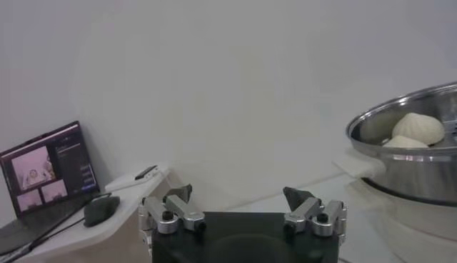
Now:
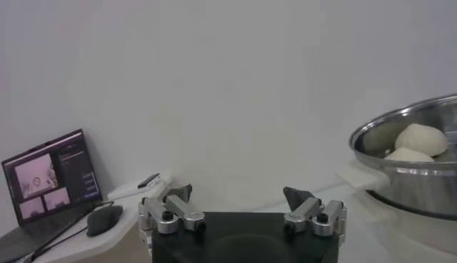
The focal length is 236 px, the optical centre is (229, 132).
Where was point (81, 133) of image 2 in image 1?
[78, 125]
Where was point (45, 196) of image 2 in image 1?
[42, 188]
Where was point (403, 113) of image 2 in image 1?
[401, 102]
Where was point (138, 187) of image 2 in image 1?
[135, 179]
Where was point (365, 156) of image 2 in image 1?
[361, 144]
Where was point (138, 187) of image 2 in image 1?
[136, 179]
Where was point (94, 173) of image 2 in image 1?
[91, 165]
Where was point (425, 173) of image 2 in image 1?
[421, 159]
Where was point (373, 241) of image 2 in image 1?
[369, 230]
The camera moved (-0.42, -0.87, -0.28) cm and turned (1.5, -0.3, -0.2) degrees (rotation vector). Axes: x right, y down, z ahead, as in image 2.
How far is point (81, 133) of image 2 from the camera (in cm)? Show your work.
In image 1: (78, 125)
Lens distortion: small
Corrected for the turn = (78, 125) rotated by (-1.5, 0.3, 0.2) degrees = (80, 131)
Disparity in y = 131 - 133 = -2 px, too small to triangulate
Depth ≈ 77.9 cm
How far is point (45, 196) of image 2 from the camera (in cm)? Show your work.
In image 1: (42, 188)
Lens distortion: small
Corrected for the turn = (42, 188) rotated by (-1.5, 0.3, 0.2) degrees = (43, 194)
Disparity in x = 43 - 45 = -2 px, too small to triangulate
Depth ≈ 81.1 cm
